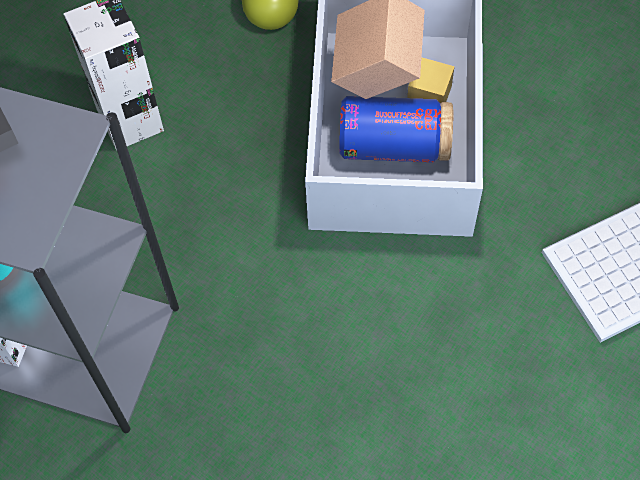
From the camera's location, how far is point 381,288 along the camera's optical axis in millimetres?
1409

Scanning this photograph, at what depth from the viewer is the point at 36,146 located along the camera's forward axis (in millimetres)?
1013

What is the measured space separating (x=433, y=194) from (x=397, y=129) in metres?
0.11

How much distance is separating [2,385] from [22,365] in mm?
32

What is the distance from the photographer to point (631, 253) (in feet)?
4.61

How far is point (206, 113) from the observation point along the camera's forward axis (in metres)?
1.52

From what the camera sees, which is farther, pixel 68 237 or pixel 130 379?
pixel 130 379

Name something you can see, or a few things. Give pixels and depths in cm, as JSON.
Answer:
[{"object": "box", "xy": [378, 46], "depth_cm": 135.5}, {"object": "jar", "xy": [396, 129], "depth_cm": 141.9}]

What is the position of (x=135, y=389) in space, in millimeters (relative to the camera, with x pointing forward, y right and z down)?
(1353, -211, 171)

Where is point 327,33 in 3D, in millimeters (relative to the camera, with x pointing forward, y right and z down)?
(1556, 10, -272)

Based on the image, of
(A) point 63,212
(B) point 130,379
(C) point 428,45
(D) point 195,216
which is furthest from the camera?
(C) point 428,45

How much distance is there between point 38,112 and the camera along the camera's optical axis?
1029 mm

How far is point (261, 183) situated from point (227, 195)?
0.04 m

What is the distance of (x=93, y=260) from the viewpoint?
1.20m

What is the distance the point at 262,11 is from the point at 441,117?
0.28m

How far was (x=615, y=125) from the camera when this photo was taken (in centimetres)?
150.3

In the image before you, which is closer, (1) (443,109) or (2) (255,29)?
(1) (443,109)

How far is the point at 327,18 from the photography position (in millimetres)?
1538
